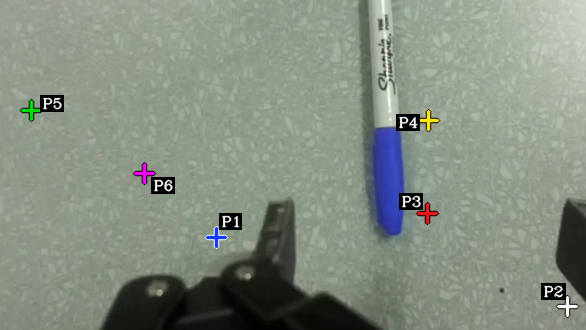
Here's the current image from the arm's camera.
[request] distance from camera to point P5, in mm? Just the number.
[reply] 289
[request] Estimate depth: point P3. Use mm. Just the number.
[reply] 250
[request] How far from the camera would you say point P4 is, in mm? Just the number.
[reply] 248
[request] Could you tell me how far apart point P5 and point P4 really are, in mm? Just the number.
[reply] 216
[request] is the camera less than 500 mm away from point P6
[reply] yes
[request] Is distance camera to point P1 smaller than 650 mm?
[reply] yes
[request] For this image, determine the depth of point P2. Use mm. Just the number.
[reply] 239
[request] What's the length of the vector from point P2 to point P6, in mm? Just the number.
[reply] 228
